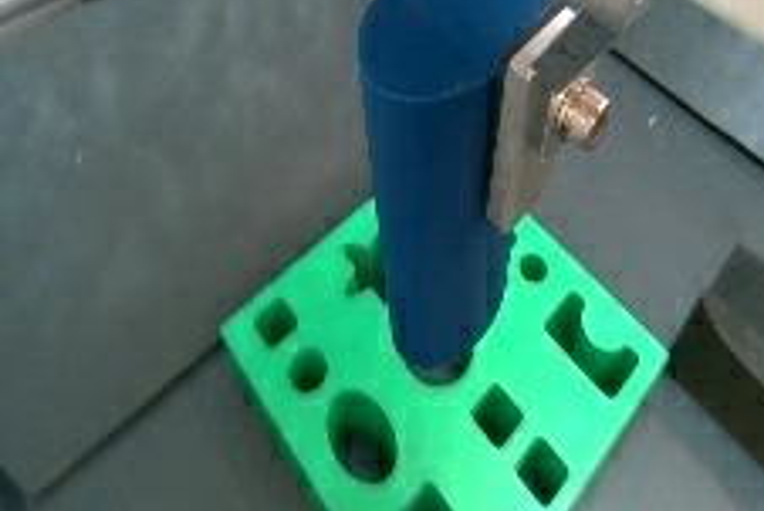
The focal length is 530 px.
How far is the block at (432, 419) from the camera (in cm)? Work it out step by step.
Physical span ≈ 22.7 cm
Endpoints: (329, 508), (594, 282)
Span in the image = √((594 − 329)² + (508 − 282)²) = 348 px
Depth = focal length × physical span ÷ span in the image = 530 × 22.7 ÷ 348 = 34.6 cm
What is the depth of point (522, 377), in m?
0.36
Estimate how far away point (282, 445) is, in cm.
37.9
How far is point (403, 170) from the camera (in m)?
0.12
